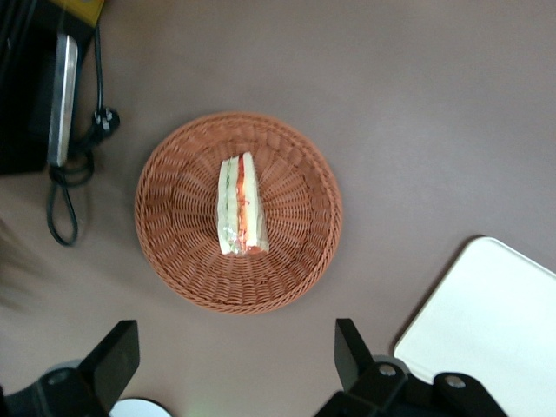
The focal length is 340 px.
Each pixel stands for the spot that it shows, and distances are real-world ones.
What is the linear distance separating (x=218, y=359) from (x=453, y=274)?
0.421 m

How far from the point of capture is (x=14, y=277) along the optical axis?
55.8cm

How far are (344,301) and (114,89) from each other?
48.7 centimetres

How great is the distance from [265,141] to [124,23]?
26.0 cm

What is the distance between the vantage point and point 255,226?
0.417 m

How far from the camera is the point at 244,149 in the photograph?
496 mm

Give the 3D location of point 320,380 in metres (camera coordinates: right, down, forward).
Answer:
(0.070, 0.295, 0.590)

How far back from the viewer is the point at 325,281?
0.554 metres

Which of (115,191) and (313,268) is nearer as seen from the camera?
(313,268)

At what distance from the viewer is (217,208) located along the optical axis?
17.34 inches

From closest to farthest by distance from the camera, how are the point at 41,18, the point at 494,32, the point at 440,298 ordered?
1. the point at 41,18
2. the point at 494,32
3. the point at 440,298

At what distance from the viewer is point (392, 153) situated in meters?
0.510

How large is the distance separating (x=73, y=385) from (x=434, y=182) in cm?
52.5

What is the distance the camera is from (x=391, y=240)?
0.538 metres

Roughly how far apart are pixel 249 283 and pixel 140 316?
203 mm

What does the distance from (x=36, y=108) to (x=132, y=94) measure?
0.122 metres

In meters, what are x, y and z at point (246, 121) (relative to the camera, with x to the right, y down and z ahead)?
(-0.046, -0.123, 0.451)

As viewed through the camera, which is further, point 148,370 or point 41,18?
point 148,370

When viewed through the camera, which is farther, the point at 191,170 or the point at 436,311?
the point at 436,311

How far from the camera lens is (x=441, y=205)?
20.69 inches

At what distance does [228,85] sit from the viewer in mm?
492

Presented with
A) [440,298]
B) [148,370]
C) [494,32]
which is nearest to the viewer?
[494,32]

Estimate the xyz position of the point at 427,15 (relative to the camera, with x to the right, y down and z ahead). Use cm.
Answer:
(20.8, -27.9, 47.2)
